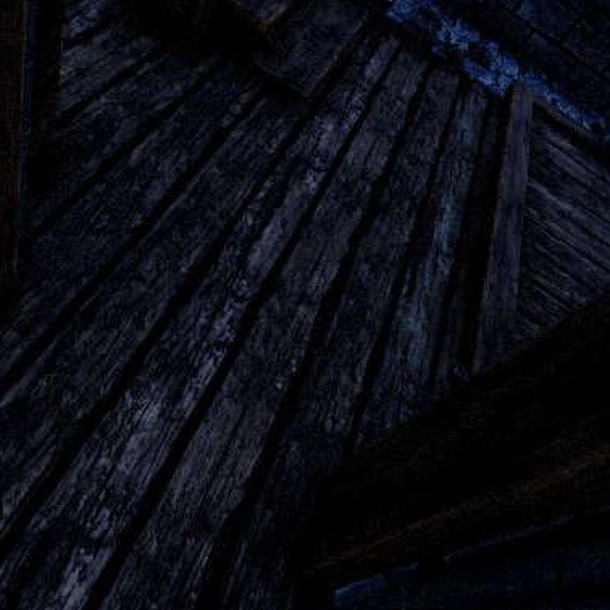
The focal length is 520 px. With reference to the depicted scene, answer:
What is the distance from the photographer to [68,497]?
1.20 m

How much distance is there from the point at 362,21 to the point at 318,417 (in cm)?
299

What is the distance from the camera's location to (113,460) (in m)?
1.31

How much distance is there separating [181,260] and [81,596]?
1164 millimetres

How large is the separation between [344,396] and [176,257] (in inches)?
31.0

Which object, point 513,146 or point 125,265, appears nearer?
point 125,265

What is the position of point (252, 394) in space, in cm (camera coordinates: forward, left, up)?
(167, 18, -30)

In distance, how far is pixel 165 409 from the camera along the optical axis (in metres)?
1.49

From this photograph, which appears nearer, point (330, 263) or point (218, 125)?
point (330, 263)

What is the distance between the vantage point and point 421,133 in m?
3.41

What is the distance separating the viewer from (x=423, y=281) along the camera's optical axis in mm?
2513

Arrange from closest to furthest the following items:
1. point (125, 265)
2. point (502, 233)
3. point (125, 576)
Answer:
point (125, 576) < point (125, 265) < point (502, 233)

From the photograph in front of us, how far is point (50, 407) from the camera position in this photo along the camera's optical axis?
1319 millimetres

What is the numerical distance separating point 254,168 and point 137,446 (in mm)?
1453

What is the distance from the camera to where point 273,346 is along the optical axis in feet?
6.05

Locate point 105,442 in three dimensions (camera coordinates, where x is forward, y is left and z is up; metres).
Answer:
(1.33, 0.55, -0.38)

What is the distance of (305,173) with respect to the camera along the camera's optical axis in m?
2.58

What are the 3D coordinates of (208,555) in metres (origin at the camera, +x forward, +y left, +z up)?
(1.28, 0.26, -0.68)

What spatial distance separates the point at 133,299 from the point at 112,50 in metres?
1.38

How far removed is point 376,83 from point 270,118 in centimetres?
110

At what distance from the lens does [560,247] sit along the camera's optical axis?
3.17 m

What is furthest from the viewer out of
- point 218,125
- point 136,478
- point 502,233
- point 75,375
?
point 502,233

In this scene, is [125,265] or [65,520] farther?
[125,265]
